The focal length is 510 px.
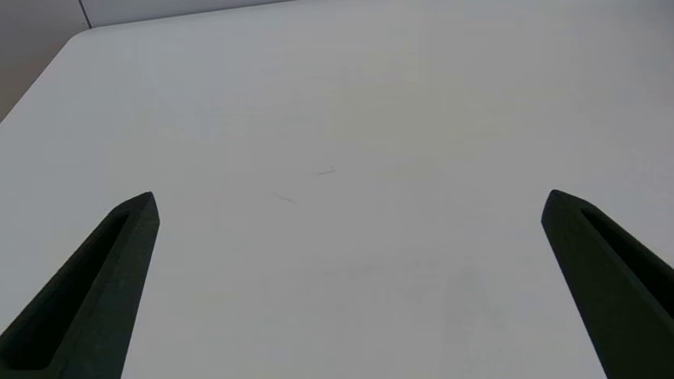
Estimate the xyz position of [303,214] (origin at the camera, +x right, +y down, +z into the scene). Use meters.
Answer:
(-0.021, 0.016, 0.316)

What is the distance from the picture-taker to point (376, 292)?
0.851 feet

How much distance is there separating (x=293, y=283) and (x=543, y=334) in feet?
0.408

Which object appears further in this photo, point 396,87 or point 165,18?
point 165,18

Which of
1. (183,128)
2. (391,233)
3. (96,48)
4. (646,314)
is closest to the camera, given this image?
(646,314)

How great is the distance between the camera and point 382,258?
0.279m

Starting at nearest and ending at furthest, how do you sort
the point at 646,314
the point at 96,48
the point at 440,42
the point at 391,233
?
1. the point at 646,314
2. the point at 391,233
3. the point at 440,42
4. the point at 96,48

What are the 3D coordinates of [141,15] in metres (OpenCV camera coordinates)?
(-0.241, -0.212, 0.636)

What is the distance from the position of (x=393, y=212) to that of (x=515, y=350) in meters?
0.111

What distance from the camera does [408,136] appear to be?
1.221 ft

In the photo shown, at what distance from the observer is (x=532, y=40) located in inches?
18.71

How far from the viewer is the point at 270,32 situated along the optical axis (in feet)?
1.855

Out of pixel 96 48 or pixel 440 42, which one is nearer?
pixel 440 42

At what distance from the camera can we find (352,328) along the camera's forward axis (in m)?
0.243

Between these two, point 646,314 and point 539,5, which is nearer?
point 646,314

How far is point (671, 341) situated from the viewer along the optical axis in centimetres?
7.7

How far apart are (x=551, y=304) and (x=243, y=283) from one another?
0.156 metres

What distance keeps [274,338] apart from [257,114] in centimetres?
22.7

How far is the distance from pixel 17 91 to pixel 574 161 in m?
0.664

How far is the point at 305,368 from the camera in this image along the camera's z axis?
22.9 centimetres

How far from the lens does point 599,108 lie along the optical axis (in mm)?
374

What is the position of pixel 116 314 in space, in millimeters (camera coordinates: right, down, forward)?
(-40, 23, 90)

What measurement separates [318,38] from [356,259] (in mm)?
320
